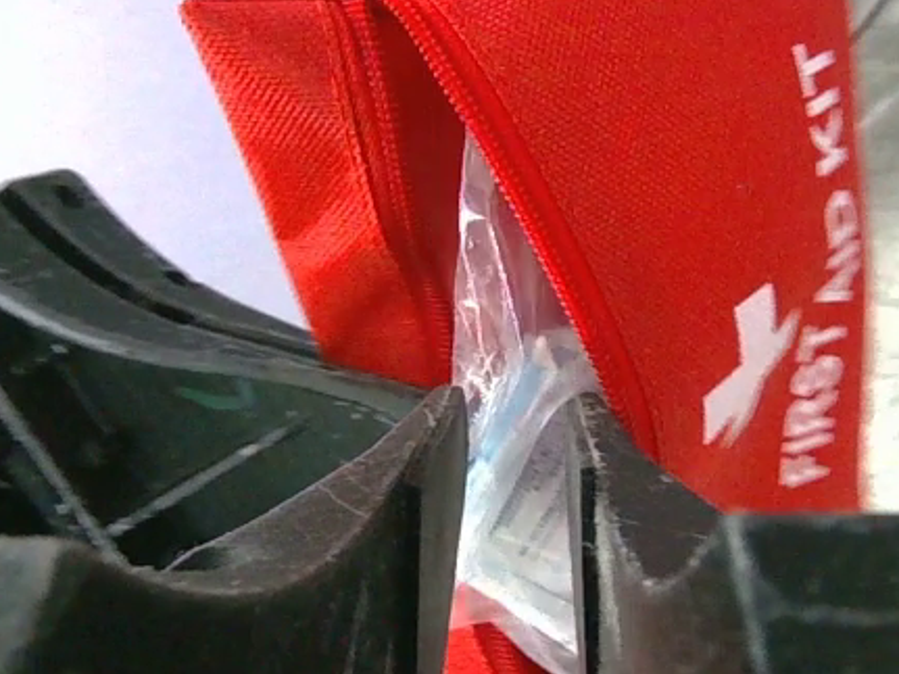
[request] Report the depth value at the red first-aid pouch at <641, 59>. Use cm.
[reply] 14.0 cm.
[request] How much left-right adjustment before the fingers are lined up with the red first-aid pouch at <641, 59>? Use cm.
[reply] 1.9 cm to the right.
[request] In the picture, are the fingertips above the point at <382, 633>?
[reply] Yes.
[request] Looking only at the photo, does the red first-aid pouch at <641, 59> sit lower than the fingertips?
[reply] No.
